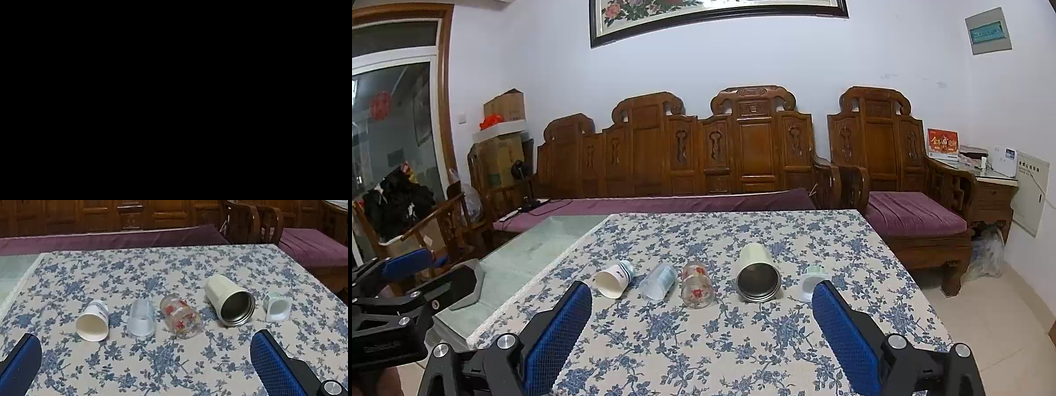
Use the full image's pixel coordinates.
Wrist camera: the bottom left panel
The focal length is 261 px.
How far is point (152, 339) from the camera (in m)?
0.54
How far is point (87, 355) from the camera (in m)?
0.50
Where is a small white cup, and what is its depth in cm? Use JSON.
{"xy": [277, 305], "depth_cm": 55.9}
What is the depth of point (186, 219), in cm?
164.4
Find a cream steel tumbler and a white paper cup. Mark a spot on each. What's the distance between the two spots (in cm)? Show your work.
Cream steel tumbler: at (230, 299), depth ~ 57.9 cm
White paper cup: at (93, 320), depth ~ 52.3 cm
Difference in the image plane ~ 30.6 cm
Depth difference = 57.9 - 52.3 = 5.6 cm
Distance = sqrt(difference in the image plane**2 + depth difference**2) = sqrt(30.6**2 + 5.6**2) = 31.1 cm
